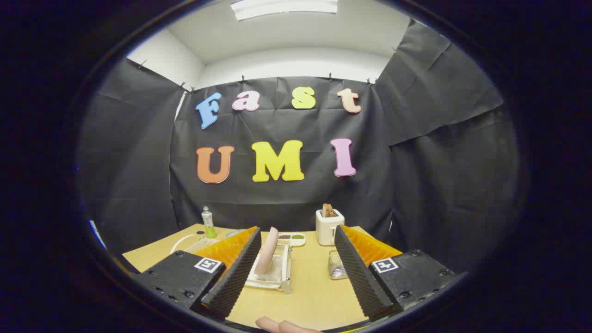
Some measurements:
nearer the camera? the point at (339, 167) or the white toaster at (329, 226)
Answer: the white toaster at (329, 226)
the depth at the small tray at (291, 237)? Round it.
Answer: about 73 cm
camera to the green bottle at (208, 223) distance pls
Round it.
Answer: about 65 cm
What's the distance to the point at (218, 83) from the camera position? Round it.
Answer: about 106 cm
Can you tell if the point at (237, 107) is more than 130 cm away from the camera? Write 1 for yes and 0 for no.
Answer: 0
please estimate depth for the point at (243, 91)
Round it.
Answer: about 105 cm
